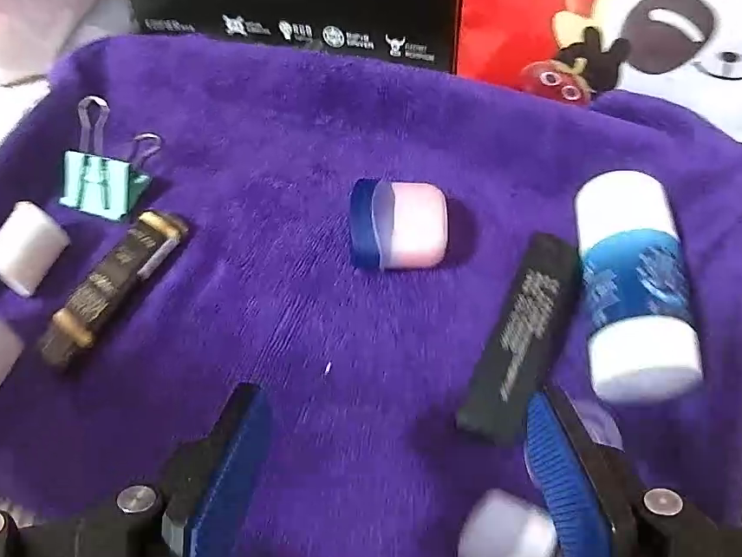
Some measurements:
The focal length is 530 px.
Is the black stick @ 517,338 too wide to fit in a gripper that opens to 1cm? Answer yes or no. yes
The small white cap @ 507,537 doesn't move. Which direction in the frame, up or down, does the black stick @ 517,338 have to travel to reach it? down
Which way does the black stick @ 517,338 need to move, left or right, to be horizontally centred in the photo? left
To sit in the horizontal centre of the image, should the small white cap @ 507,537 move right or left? left
